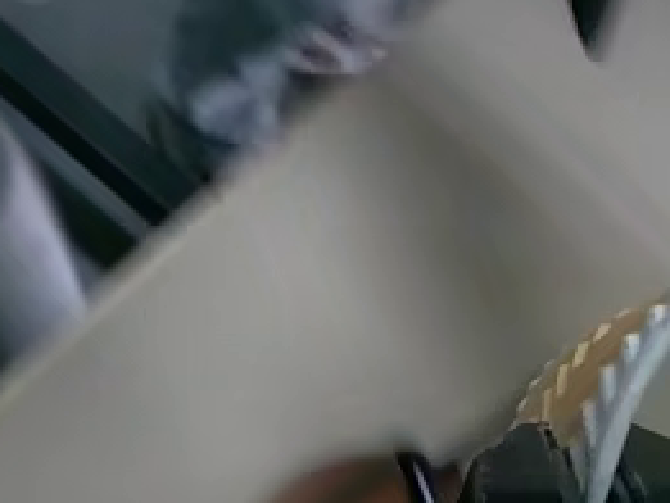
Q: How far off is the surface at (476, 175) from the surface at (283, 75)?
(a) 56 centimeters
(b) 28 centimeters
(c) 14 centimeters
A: a
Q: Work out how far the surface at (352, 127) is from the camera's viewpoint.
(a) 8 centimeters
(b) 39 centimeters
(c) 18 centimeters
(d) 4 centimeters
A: b
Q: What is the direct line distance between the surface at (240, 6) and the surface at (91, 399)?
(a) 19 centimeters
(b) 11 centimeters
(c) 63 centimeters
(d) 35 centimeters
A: c
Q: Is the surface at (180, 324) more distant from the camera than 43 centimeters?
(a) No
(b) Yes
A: a
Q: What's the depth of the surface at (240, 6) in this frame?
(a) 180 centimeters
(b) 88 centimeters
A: b
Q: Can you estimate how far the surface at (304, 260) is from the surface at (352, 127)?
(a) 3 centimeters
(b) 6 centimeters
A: b
